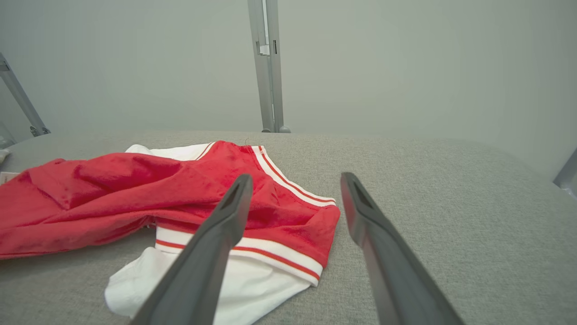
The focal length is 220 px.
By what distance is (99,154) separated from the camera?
1.228 feet

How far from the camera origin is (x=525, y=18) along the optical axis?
1.634 ft

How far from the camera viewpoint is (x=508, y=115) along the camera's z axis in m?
0.623

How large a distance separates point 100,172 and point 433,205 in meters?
0.353

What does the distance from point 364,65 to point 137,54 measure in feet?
2.283

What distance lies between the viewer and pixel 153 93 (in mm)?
750

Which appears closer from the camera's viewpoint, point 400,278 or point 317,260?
point 400,278

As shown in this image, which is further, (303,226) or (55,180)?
(55,180)

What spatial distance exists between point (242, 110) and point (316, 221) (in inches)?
24.26

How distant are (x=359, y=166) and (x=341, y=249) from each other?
0.146 metres

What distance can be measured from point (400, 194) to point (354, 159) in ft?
0.295

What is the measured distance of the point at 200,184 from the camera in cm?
21.1

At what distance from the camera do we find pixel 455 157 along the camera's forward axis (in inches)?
13.40

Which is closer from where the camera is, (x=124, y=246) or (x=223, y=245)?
(x=223, y=245)

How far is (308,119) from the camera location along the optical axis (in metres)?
0.740

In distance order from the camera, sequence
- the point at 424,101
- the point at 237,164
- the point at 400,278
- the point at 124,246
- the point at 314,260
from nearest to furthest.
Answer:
the point at 400,278 < the point at 314,260 < the point at 124,246 < the point at 237,164 < the point at 424,101

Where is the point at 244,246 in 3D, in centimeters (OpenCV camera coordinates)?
(-3.7, 7.1, 18.7)

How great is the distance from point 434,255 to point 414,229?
3.0 centimetres

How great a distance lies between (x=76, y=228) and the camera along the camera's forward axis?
18.8cm

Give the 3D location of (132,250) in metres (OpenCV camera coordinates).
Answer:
(-0.149, 0.084, 0.209)

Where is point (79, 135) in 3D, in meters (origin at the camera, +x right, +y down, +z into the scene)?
(-0.451, -0.058, 0.464)

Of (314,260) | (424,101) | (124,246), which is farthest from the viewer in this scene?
(424,101)

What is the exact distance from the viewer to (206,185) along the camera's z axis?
21.0 cm
